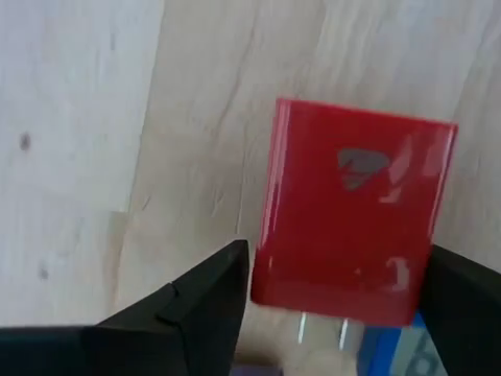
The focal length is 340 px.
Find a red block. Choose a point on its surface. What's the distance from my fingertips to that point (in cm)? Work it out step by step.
Where the fingertips would meet: pixel (326, 250), depth ≈ 11.0 cm
Red block: pixel (350, 213), depth ≈ 8.4 cm
Ahead = object depth - fingertip depth = 8.4 - 11.0 = -2.6 cm
Right of the fingertips ≈ 0.4 cm
Down from the fingertips ≈ -1.4 cm
Total distance = sqrt(ahead^2 + right^2 + down^2) = sqrt((-2.6)^2 + 0.4^2 + (-1.4)^2) = 3.0 cm
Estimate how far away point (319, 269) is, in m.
0.087
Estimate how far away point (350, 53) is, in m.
0.102
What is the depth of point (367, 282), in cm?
8.7
